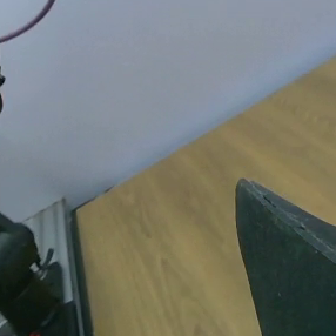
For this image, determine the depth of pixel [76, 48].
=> 29.3 inches, roughly.
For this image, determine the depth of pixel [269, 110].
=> 29.5 inches, roughly.
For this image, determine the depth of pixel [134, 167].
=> 33.5 inches, roughly.
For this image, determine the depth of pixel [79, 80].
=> 30.2 inches, roughly.
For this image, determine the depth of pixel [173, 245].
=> 23.2 inches, roughly.
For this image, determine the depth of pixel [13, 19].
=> 27.5 inches, roughly.
